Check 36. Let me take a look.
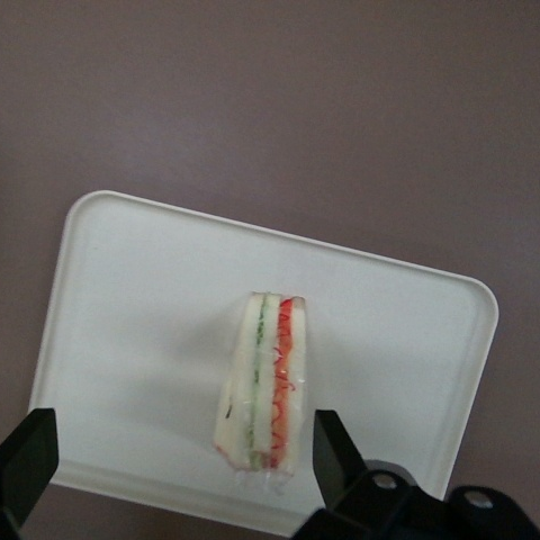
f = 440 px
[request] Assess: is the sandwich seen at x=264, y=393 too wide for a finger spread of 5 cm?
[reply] yes
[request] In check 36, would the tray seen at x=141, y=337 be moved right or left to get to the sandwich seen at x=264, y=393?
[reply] right
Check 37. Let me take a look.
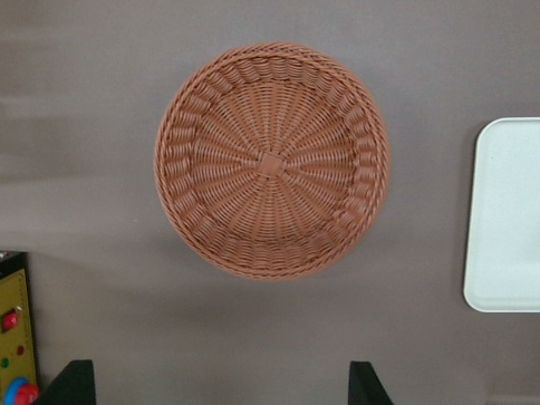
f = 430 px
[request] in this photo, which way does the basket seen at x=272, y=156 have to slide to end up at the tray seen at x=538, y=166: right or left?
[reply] right
